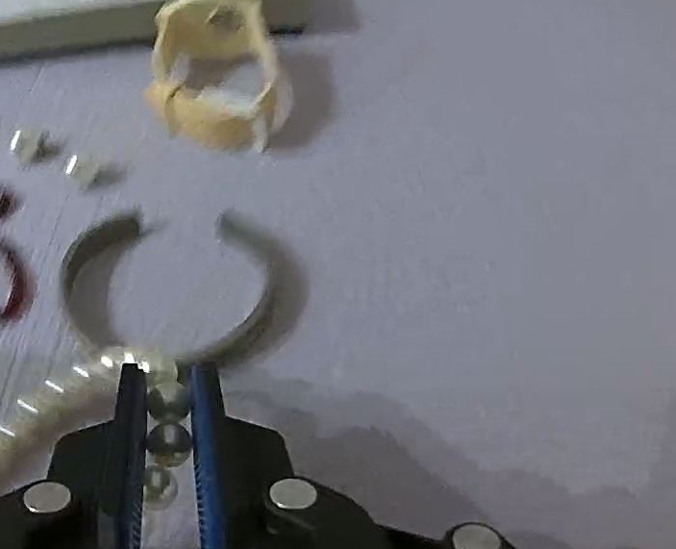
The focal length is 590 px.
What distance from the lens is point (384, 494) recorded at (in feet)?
0.483

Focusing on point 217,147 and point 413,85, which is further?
point 413,85

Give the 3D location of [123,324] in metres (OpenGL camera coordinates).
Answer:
(-0.064, -0.016, -0.170)

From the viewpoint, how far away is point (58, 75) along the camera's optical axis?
0.256m

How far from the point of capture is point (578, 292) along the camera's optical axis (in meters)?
0.197

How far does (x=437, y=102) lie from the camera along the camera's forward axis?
26.1 cm

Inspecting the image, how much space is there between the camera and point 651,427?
16.6 centimetres

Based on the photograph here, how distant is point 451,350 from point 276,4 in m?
0.193

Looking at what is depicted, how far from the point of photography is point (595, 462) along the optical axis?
0.517ft

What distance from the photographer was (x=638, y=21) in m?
0.362

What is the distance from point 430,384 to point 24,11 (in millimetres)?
320

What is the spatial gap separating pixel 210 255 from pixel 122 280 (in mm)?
30

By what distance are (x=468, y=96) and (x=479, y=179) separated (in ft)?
0.194

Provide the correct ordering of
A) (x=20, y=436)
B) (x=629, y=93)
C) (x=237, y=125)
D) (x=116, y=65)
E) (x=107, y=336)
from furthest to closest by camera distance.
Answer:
(x=629, y=93) → (x=116, y=65) → (x=237, y=125) → (x=107, y=336) → (x=20, y=436)

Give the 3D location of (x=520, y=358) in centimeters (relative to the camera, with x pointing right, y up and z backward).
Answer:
(5.8, -2.6, -17.8)

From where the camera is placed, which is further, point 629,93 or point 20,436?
point 629,93

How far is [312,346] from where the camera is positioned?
173 millimetres

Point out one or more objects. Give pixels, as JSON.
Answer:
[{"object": "white pearl bracelet", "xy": [27, 426]}]
